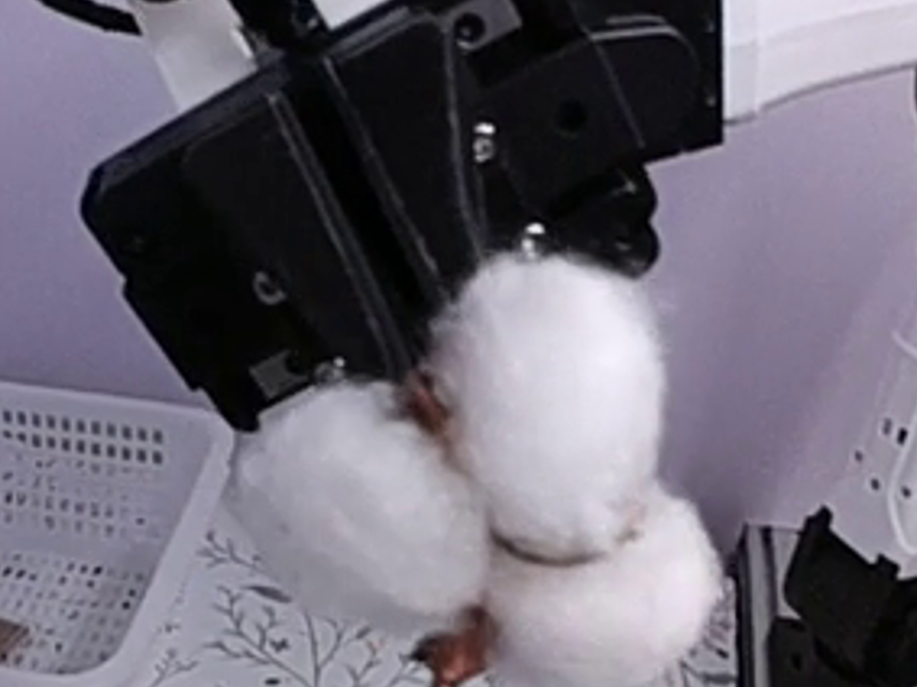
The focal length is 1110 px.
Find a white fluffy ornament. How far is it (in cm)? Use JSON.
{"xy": [354, 507], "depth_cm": 10.7}
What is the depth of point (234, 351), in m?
0.21
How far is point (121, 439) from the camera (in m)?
0.69
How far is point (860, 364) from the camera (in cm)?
72.3
